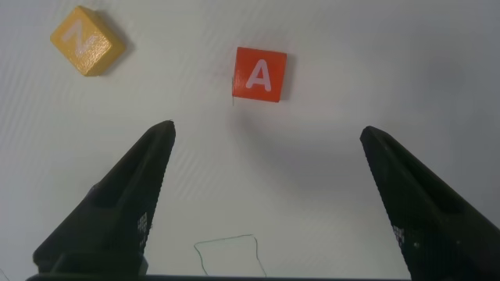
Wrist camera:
The block width? Round it.
Answer:
1 in
